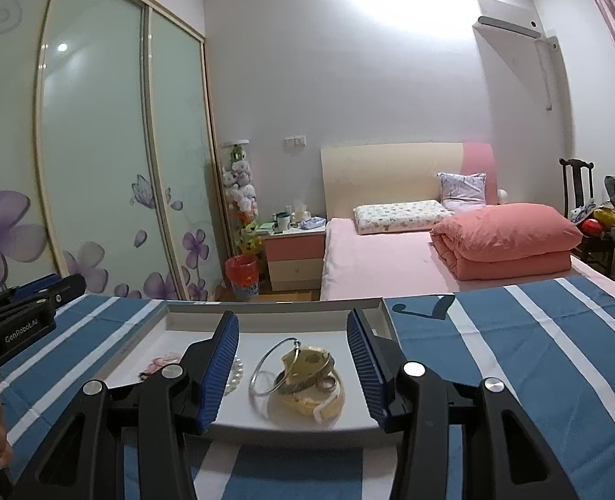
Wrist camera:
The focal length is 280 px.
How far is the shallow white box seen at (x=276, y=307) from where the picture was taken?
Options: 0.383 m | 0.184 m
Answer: 0.383 m
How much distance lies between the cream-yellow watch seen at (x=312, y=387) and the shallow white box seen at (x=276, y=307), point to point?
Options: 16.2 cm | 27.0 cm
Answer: 16.2 cm
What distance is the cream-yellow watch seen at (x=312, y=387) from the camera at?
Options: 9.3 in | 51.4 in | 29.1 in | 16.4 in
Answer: 9.3 in
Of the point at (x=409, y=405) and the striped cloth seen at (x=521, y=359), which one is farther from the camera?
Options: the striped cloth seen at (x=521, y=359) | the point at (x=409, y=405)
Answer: the striped cloth seen at (x=521, y=359)
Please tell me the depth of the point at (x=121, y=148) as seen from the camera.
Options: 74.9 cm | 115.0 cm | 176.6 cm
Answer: 115.0 cm
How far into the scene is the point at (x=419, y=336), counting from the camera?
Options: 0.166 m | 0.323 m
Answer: 0.323 m
